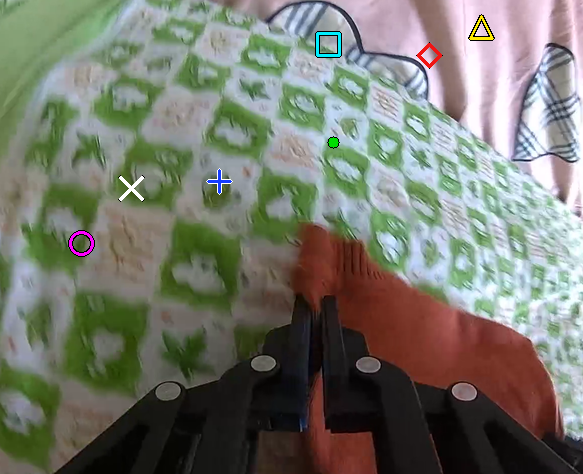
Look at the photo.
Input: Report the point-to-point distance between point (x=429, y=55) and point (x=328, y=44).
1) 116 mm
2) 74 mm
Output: 1) 116 mm
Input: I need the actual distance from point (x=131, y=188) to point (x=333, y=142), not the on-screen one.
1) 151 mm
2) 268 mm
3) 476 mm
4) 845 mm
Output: 1) 151 mm
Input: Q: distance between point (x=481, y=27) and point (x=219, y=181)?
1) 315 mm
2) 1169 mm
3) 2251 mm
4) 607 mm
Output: 1) 315 mm
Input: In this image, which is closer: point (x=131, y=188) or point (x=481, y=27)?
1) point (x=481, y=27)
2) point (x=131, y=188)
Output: 2) point (x=131, y=188)
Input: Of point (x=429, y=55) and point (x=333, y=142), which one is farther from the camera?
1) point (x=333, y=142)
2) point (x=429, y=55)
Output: 2) point (x=429, y=55)
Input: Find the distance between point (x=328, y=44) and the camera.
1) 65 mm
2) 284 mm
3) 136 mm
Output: 2) 284 mm
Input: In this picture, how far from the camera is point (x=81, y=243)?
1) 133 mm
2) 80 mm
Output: 1) 133 mm
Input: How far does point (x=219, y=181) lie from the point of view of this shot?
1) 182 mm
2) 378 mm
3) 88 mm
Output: 1) 182 mm
